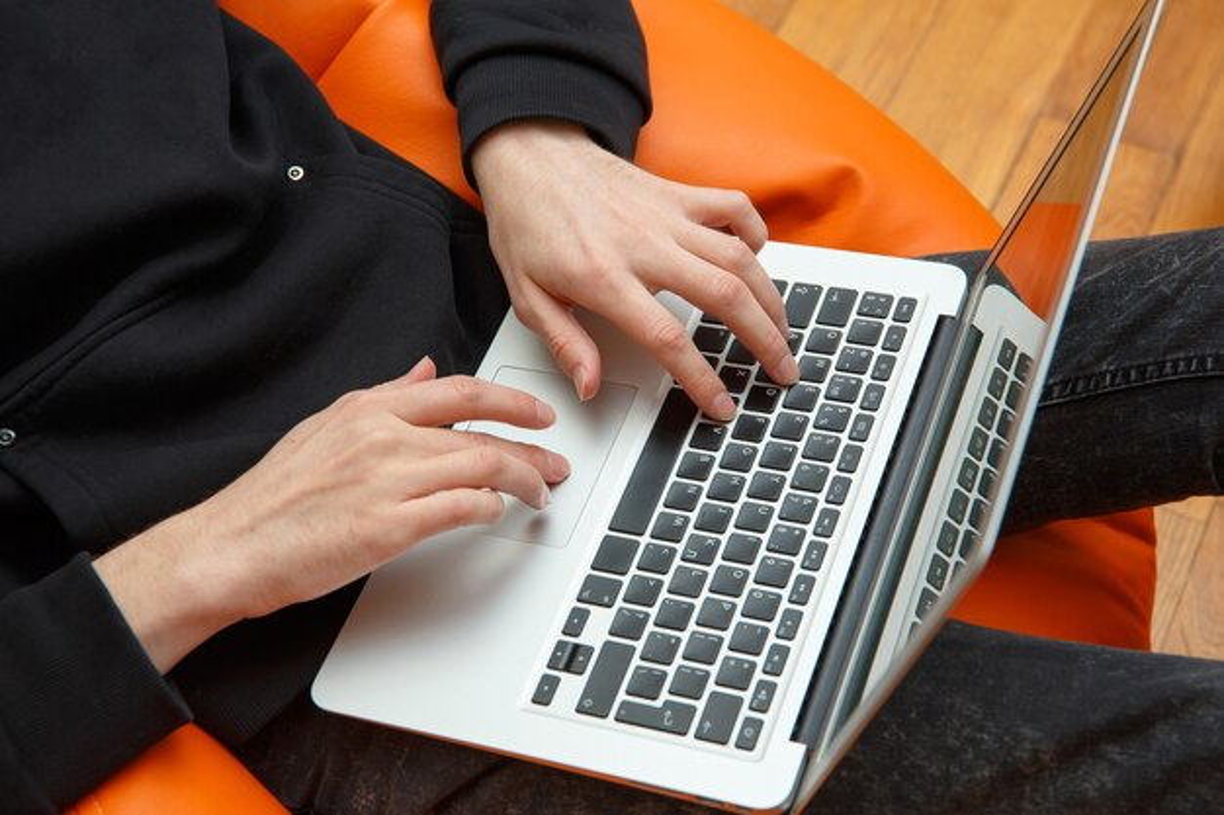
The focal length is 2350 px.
Physically, the laptop hinge is about 0.24 m in length.
The physical length of the laptop keyboard at x=732, y=528 comes to roughly 0.27 m.
Along its longest axis, the keyboard key at x=654, y=464 measures 0.09 m.
From the lens, the keyboard key at x=654, y=464 is about 1.34 m away.
